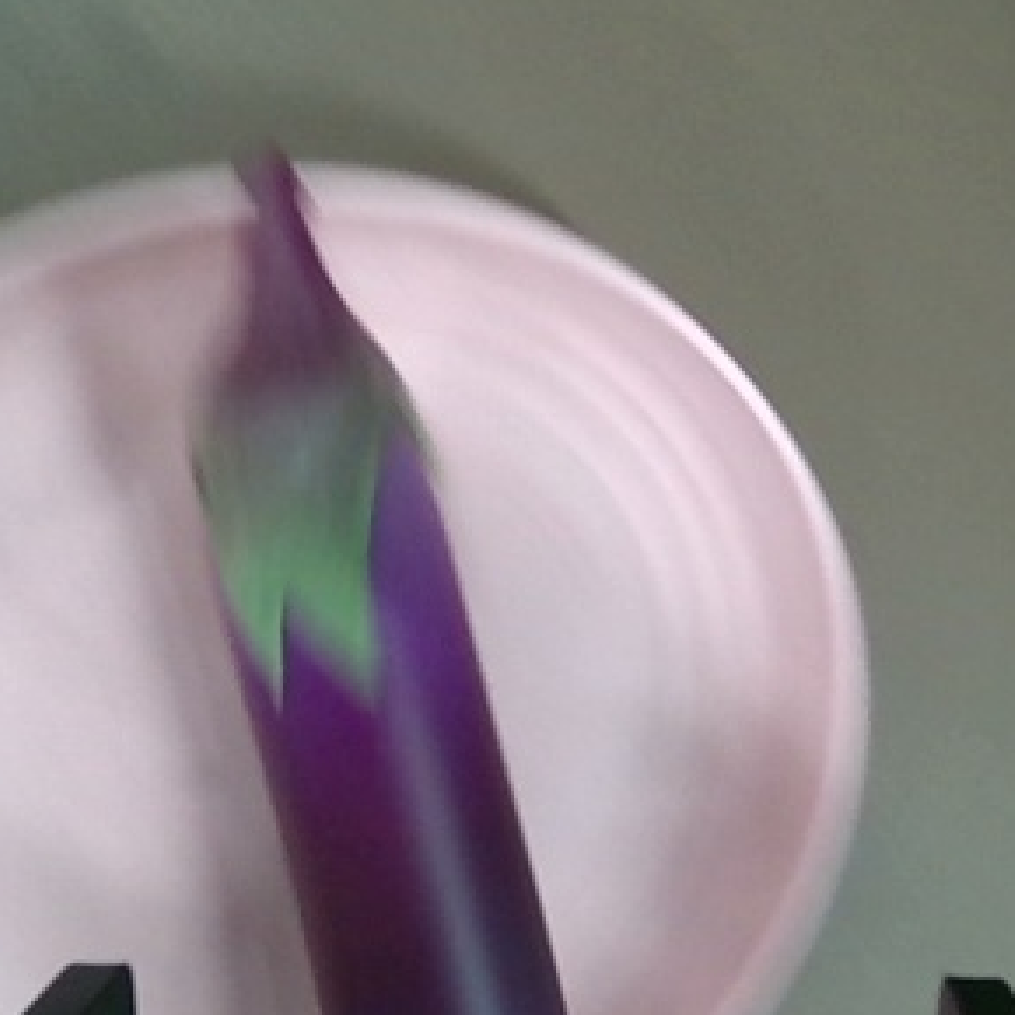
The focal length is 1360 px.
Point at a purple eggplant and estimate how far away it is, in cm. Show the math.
Position in the image: (344, 603)
Edge pixels: (274, 793), (497, 746)
Apparent span = sqrt((497 - 274)^2 + (793 - 746)^2) = 228 px
True span: about 3.4 cm
Depth = focal length * true span / apparent span = 1360 * 3.4 / 228 = 20.3 cm
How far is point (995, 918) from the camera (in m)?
0.327
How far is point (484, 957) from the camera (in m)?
0.205
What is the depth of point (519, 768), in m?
0.260
